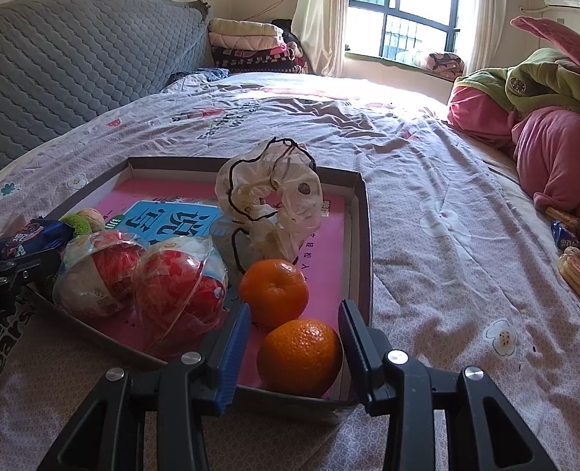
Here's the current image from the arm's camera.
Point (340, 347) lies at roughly 10.2 centimetres from the camera.
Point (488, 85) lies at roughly 56.8 centimetres from the camera.
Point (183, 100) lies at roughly 64.7 centimetres from the camera.
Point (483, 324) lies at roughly 14.9 centimetres from the camera.
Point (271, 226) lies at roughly 17.0 centimetres from the camera.
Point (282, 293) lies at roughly 13.2 centimetres from the camera.
